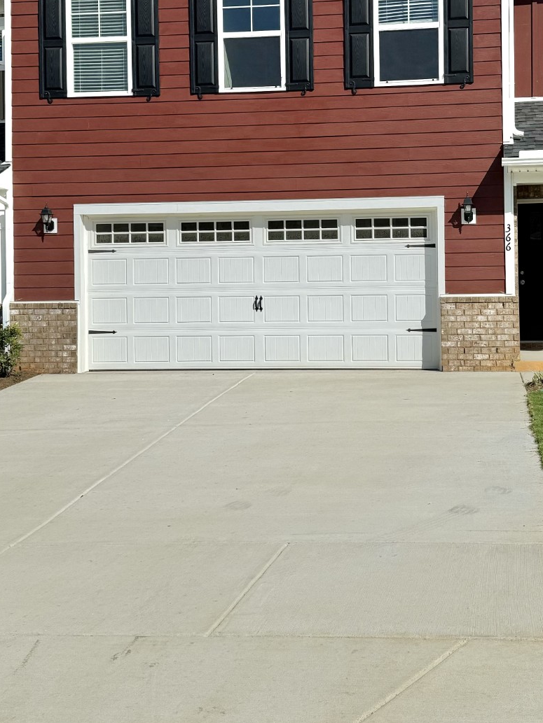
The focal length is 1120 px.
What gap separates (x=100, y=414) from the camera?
13.2 meters

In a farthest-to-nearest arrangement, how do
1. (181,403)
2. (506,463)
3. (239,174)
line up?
(239,174), (181,403), (506,463)

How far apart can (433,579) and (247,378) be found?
29.1ft

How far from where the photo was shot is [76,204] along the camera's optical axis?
16648 millimetres

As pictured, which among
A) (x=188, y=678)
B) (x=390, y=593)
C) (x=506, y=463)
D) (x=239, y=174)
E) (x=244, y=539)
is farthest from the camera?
(x=239, y=174)

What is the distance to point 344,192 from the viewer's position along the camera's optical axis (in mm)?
15791

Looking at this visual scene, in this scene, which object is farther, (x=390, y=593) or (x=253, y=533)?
(x=253, y=533)

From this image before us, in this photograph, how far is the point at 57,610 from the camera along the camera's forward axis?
6.59 meters

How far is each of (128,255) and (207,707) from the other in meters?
12.1

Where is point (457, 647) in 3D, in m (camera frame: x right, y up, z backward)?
(0.93, -1.42, -5.65)

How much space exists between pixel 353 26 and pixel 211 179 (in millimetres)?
3019

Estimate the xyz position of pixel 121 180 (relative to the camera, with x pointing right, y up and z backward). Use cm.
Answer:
(-220, 267, -1648)

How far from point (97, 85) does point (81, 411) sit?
18.3 feet

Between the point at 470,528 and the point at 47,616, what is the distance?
295 cm

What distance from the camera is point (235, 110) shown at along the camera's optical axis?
16.1 metres

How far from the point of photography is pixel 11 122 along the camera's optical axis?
55.1ft

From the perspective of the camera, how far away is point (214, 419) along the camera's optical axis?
12.5 m

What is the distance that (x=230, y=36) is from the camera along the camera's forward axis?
16072mm

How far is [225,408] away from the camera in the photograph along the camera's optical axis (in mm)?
13149

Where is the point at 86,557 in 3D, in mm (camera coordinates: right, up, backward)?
(-1210, -1282, -7641)

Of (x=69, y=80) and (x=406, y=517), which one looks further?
(x=69, y=80)

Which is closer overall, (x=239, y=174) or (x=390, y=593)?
(x=390, y=593)

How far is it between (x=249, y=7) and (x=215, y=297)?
427 centimetres
